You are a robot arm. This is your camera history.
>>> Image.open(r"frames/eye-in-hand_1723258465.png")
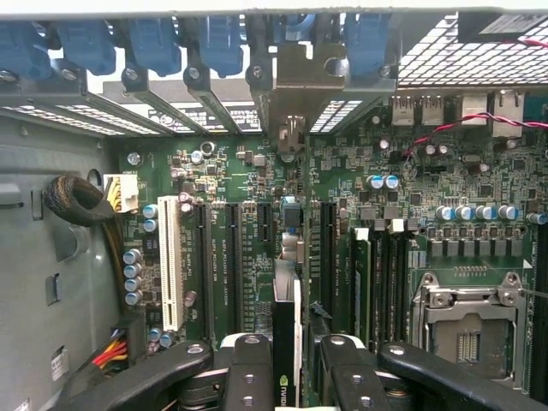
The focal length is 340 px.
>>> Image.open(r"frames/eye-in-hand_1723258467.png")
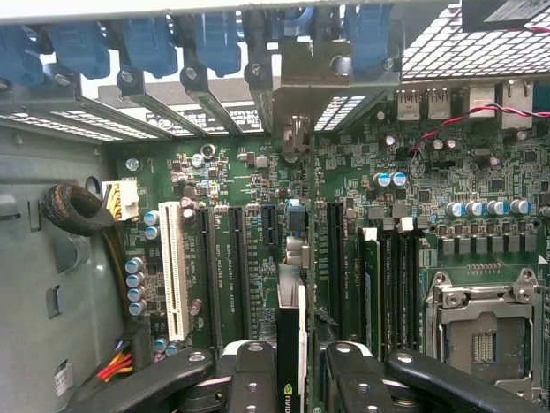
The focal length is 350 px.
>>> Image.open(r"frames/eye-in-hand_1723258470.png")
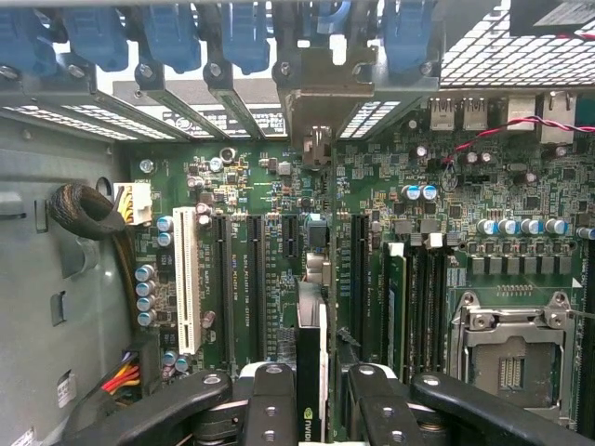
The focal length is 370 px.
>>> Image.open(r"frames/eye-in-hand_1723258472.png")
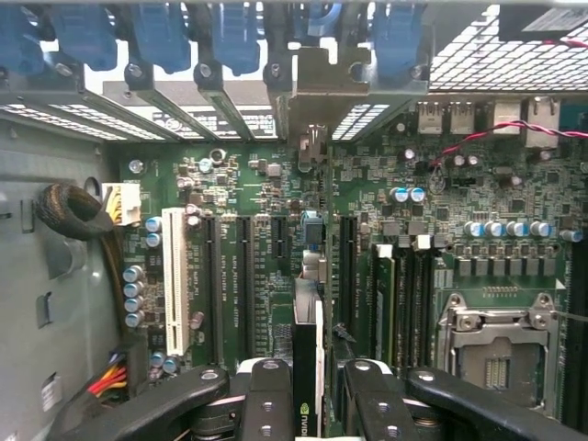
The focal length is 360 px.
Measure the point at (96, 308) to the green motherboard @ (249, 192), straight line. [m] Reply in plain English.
~0.108 m
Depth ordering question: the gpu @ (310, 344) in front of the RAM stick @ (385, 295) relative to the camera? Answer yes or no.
yes
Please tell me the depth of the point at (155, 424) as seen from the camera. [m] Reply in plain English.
I'd estimate 0.078 m.
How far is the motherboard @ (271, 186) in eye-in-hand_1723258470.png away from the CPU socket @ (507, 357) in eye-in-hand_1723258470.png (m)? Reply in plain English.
Roughly 0.178 m in a straight line.
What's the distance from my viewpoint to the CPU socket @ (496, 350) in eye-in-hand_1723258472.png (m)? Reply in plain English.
Estimated at 0.223 m.
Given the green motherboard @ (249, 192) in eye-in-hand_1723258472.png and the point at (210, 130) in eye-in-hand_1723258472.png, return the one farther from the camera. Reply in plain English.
The green motherboard @ (249, 192) in eye-in-hand_1723258472.png lies farther out.
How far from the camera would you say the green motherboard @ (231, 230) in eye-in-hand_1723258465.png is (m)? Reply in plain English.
0.219 m from the camera.
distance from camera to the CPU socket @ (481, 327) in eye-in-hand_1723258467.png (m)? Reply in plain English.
0.221 m, roughly.
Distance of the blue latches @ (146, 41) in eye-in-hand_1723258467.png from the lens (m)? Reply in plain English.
Maybe 0.093 m.
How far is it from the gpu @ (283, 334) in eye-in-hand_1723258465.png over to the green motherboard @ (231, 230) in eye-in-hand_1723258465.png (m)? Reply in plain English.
roughly 0.112 m
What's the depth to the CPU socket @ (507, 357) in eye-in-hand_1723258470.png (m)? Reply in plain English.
I'd estimate 0.223 m.
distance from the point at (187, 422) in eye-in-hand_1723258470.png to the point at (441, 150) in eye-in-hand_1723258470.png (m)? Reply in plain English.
About 0.188 m apart.
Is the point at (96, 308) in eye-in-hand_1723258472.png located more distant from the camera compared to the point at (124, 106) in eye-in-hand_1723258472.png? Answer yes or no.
yes
